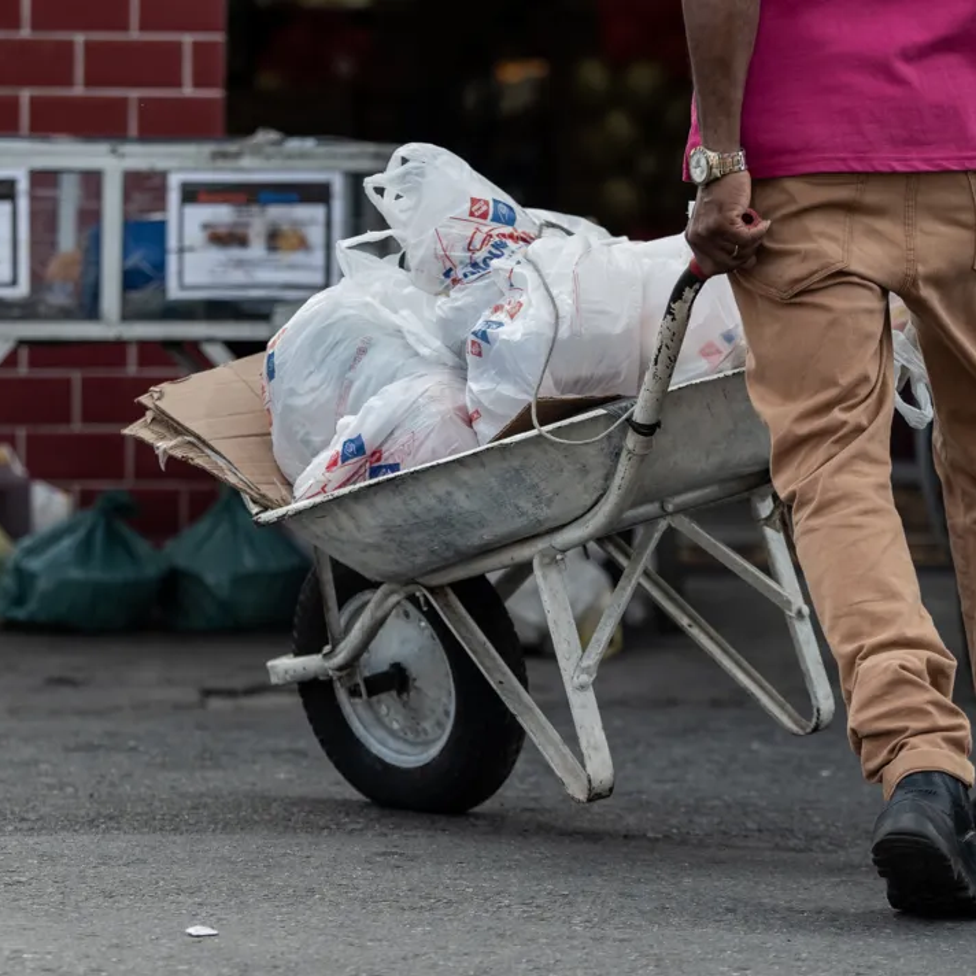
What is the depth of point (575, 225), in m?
8.254
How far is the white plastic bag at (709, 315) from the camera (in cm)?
760.5
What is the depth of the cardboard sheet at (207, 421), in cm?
810.9
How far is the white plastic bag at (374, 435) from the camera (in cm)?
766.4
